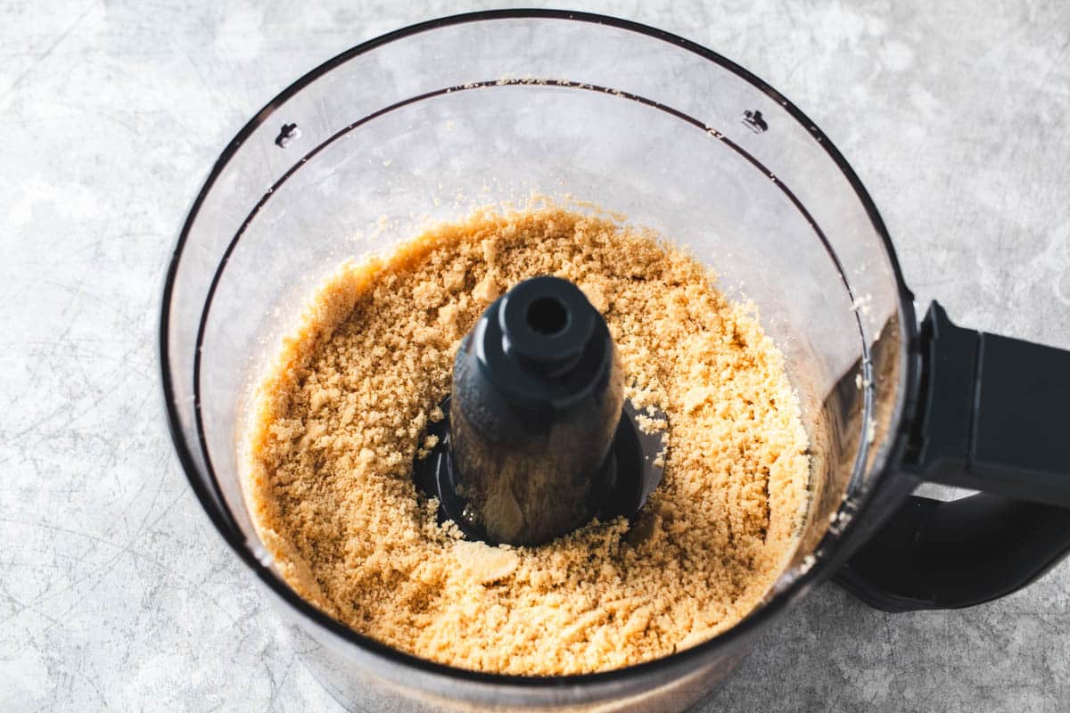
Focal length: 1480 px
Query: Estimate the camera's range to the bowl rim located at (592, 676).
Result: About 0.352 metres from the camera.
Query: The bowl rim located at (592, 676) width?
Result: Maybe 0.188 metres.
